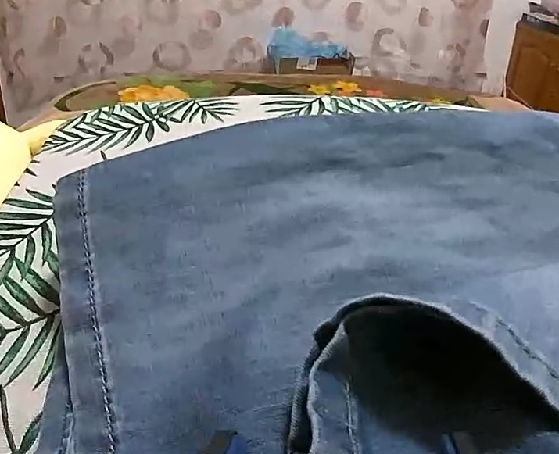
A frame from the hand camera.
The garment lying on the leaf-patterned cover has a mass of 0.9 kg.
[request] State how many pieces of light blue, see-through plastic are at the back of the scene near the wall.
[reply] One
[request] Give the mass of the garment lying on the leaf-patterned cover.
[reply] The garment has a mass of 0.9 kg.
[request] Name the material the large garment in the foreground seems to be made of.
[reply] Blue denim
[request] So how far is the spot at (57, 91) from the blue denim pants seen at (320, 269) in cm? Roughly is fine.
[reply] 201 cm.
[request] Distance of the spot at (499, 45) relative to the spot at (430, 146) in cm? Roughly is fine.
[reply] 217 cm.
[request] If I'm looking through this camera, how far away is the blue denim pants seen at (320, 269) in cm? Roughly is fine.
[reply] 17 cm.
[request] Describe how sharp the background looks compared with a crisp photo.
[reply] Slightly soft and blurry
[request] Which is the far one, the spot at (506, 55) or the spot at (367, 190)?
[reply] The spot at (506, 55).
